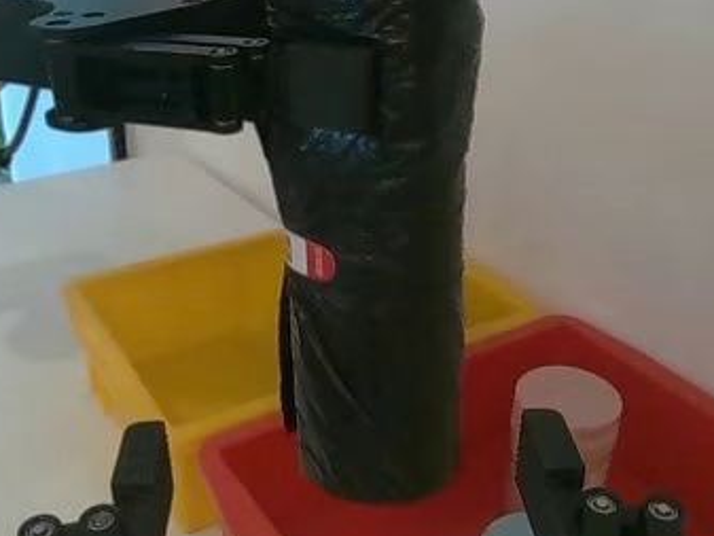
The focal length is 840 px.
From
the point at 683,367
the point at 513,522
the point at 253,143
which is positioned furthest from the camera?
the point at 253,143

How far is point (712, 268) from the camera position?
0.424 m

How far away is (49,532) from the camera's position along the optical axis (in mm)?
139

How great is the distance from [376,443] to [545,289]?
0.325m

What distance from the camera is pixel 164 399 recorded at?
1.676ft

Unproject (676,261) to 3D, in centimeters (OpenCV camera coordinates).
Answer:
(16.5, -0.3, 44.0)

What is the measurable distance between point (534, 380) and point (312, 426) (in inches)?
8.51

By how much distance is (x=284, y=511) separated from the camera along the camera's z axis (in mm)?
417

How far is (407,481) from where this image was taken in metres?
0.216

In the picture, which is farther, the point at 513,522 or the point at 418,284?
the point at 513,522

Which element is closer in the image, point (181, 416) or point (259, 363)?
point (181, 416)

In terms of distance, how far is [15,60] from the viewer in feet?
0.720

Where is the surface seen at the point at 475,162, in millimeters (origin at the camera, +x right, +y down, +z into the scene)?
(76, -68, 540)

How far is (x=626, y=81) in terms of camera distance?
0.437m

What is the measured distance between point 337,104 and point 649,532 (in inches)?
4.07

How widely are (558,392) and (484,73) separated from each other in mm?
211

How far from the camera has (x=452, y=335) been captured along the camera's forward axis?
21.1cm

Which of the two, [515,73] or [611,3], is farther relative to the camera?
[515,73]

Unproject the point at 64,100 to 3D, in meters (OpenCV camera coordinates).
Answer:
(-0.067, -0.039, 0.188)

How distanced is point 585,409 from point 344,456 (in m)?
0.207

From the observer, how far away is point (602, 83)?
0.449 meters

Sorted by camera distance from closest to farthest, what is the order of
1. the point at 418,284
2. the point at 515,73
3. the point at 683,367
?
the point at 418,284 → the point at 683,367 → the point at 515,73

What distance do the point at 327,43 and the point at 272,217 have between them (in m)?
0.565
